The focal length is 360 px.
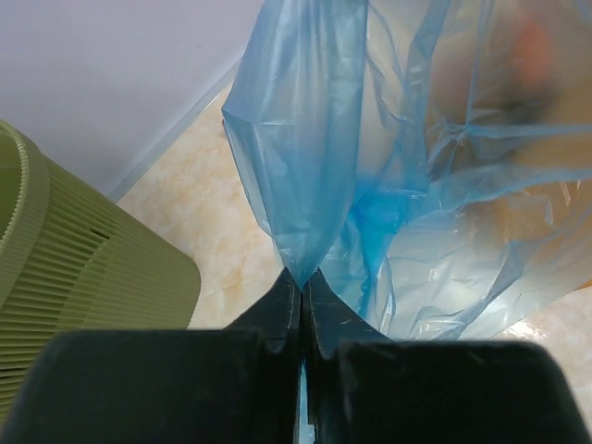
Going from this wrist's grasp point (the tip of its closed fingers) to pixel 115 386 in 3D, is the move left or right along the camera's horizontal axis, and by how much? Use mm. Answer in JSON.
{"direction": "left", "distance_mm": 17}

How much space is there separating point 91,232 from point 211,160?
305 mm

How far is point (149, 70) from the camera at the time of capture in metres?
0.534

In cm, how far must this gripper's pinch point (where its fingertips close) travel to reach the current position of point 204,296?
38.2

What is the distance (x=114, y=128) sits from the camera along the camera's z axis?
0.545 m

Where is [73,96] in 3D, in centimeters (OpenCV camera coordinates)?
(-30.2, -16.7, 47.4)

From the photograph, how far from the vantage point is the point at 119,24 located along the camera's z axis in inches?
18.36

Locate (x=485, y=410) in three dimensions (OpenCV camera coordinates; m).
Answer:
(0.015, 0.016, 0.030)

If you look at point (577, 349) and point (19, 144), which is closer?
point (19, 144)

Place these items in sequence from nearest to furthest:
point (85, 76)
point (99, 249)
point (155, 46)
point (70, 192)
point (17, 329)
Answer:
point (17, 329), point (70, 192), point (99, 249), point (85, 76), point (155, 46)

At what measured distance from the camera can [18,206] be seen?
0.726ft

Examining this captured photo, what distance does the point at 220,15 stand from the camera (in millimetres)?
571

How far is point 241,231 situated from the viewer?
1.706 feet

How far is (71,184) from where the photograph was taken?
0.283 metres

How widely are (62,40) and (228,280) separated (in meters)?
0.359

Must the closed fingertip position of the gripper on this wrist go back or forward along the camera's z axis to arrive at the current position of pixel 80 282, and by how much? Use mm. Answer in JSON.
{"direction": "forward", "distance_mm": 134}

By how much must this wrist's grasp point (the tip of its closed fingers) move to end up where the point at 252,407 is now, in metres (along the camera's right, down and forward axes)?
(-0.006, 0.002, -0.109)

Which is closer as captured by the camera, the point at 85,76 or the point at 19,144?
the point at 19,144

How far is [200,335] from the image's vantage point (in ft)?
0.113

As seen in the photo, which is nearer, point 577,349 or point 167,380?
point 167,380

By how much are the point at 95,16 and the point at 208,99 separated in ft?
0.679

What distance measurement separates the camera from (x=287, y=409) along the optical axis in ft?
0.208

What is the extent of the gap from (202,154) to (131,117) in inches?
4.72

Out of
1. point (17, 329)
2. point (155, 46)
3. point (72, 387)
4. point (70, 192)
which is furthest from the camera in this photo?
point (155, 46)

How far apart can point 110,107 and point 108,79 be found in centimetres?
4.2

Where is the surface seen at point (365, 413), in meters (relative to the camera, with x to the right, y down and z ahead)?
(0.005, 0.016, 0.030)

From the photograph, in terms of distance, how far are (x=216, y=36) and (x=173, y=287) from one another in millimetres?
415
